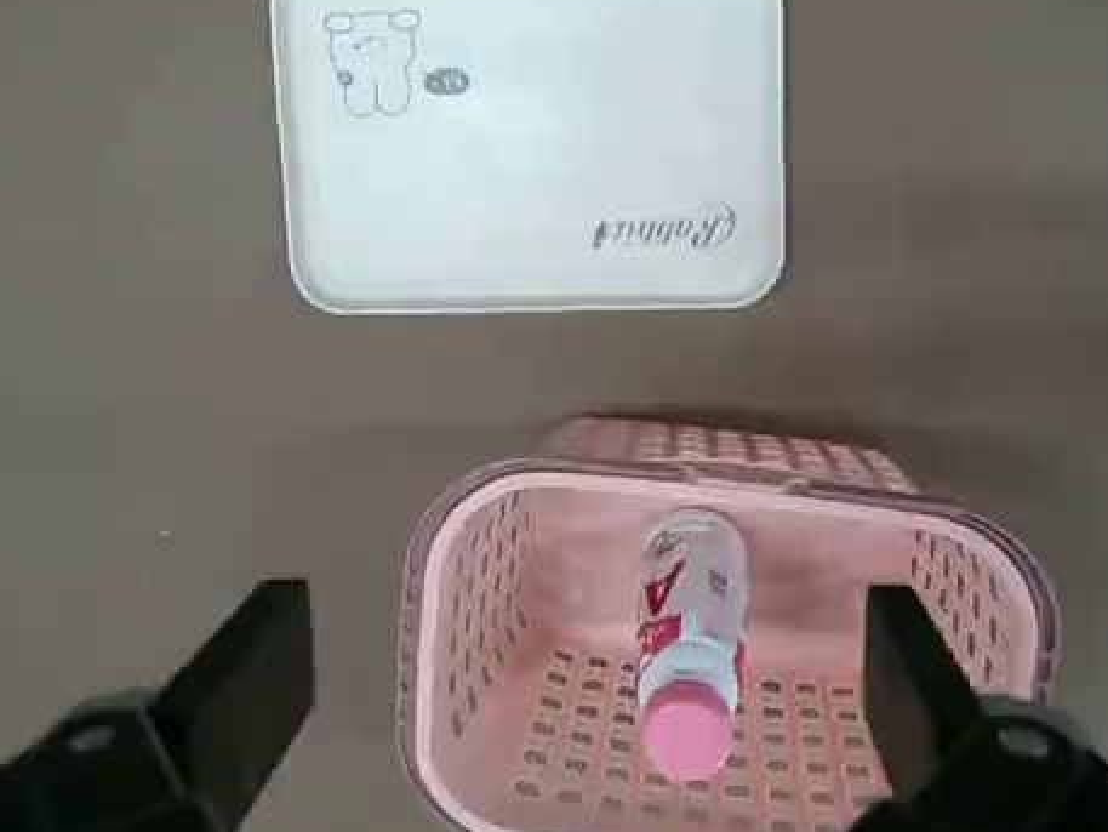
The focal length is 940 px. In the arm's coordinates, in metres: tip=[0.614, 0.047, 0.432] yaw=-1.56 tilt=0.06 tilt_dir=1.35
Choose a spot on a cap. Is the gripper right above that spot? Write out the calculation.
Cap: pixel (684, 726)
Where the gripper would land: (684, 296)
Error right in the picture ≈ 0.006 m
Error up in the picture ≈ -0.163 m
Picture right, in the arm's axes = (cos(yaw), sin(yaw)) = (cos(-1.56), sin(-1.56)) = (0.011, -1.000)
Picture up, in the arm's axes = (-sin(yaw), cos(yaw)) = (1.000, 0.011)
Move = error right × picture right + error up × picture up = 0.006 × (0.011, -1.000) + (-0.163) × (1.000, 0.011) = (-0.163, -0.008) m
Target = tip + move = (0.614, 0.047) + (-0.163, -0.008) = (0.451, 0.039) m
Distance to move = √((-0.163)² + (-0.008)²) = 0.163 m
Lined up (within 0.02 m)? 0.163 ≥ 0.02, so no
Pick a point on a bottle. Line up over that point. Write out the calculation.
Bottle: pixel (692, 624)
Where the gripper would land: (684, 296)
Error right in the picture ≈ 0.008 m
Error up in the picture ≈ -0.140 m
Picture right, in the arm's axes = (cos(yaw), sin(yaw)) = (cos(-1.56), sin(-1.56)) = (0.011, -1.000)
Picture up, in the arm's axes = (-sin(yaw), cos(yaw)) = (1.000, 0.011)
Move = error right × picture right + error up × picture up = 0.008 × (0.011, -1.000) + (-0.140) × (1.000, 0.011) = (-0.140, -0.010) m
Target = tip + move = (0.614, 0.047) + (-0.140, -0.010) = (0.474, 0.037) m
Distance to move = √((-0.140)² + (-0.010)²) = 0.140 m
Lined up before the move (within 0.02 m)? 0.140 ≥ 0.02, so no
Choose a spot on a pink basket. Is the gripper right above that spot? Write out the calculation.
Pink basket: pixel (520, 716)
Where the gripper would land: (684, 296)
Error right in the picture ≈ -0.093 m
Error up in the picture ≈ -0.235 m
Picture right, in the arm's axes = (cos(yaw), sin(yaw)) = (cos(-1.56), sin(-1.56)) = (0.011, -1.000)
Picture up, in the arm's axes = (-sin(yaw), cos(yaw)) = (1.000, 0.011)
Move = error right × picture right + error up × picture up = -0.093 × (0.011, -1.000) + (-0.235) × (1.000, 0.011) = (-0.236, 0.090) m
Target = tip + move = (0.614, 0.047) + (-0.236, 0.090) = (0.378, 0.137) m
Distance to move = √((-0.236)² + 0.090²) = 0.253 m
Lined up (within 0.02 m)? 0.253 ≥ 0.02, so no
